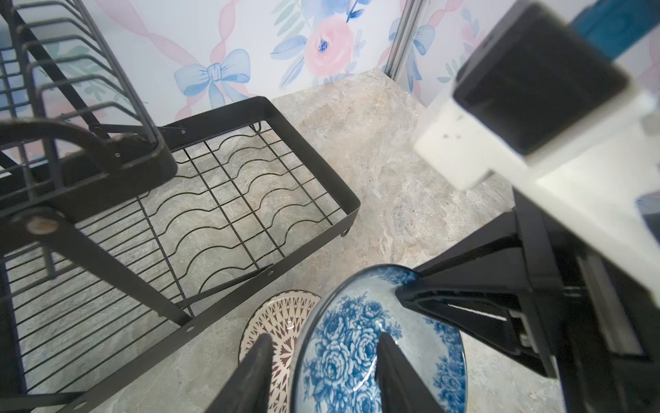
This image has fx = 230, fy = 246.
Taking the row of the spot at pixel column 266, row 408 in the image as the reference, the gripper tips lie above it.
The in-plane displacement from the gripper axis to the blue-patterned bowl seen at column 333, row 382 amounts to 0.7 centimeters right and 8.0 centimeters down.
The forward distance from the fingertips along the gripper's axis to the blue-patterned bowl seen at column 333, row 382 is 3.1 centimeters.
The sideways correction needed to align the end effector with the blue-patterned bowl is 0.7 centimeters right.
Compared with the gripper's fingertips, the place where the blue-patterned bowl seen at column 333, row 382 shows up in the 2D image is lower.
